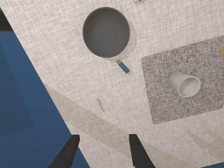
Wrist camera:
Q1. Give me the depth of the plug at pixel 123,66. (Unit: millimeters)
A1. 414 millimeters

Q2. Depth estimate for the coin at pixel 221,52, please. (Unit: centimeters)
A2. 41.5 centimeters

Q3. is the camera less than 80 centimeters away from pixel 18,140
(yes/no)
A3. no

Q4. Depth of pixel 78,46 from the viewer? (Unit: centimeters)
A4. 39.5 centimeters

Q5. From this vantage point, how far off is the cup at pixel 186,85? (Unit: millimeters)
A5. 418 millimeters

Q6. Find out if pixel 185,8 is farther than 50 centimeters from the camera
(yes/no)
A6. no

